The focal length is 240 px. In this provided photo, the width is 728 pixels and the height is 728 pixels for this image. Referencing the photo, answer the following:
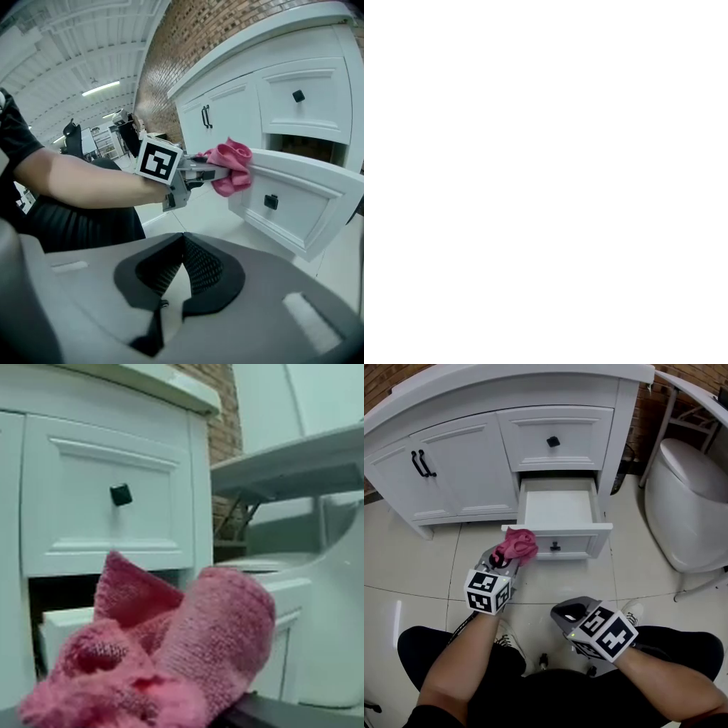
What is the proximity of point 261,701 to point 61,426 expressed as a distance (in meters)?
0.367

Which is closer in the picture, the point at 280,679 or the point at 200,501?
the point at 280,679

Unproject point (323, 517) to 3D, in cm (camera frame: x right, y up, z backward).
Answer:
(67.1, 13.8, -108.7)

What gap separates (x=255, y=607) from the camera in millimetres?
84

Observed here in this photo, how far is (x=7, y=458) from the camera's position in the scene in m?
0.245

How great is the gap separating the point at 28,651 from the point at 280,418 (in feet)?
4.953

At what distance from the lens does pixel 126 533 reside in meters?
0.358

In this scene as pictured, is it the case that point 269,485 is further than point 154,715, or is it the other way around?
point 269,485

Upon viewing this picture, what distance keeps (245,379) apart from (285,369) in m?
0.283

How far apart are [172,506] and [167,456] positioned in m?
0.089

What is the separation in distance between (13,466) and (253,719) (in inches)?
13.30

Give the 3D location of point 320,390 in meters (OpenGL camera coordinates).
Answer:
(0.727, 0.790, -1.064)

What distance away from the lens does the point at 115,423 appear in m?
0.350

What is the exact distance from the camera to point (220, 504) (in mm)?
1256

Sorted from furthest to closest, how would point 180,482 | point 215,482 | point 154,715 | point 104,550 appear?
point 215,482 > point 180,482 > point 104,550 > point 154,715

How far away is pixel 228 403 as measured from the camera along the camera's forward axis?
1383 millimetres

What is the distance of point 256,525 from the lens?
1.350m

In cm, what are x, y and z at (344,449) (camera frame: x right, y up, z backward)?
(43.7, 25.8, -57.8)

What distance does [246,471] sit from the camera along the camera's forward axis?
0.780 meters

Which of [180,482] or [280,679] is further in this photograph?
[180,482]

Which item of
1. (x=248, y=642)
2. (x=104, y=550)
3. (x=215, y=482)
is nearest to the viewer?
(x=248, y=642)

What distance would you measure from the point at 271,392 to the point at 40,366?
1398 millimetres

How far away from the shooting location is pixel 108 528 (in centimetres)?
33.9
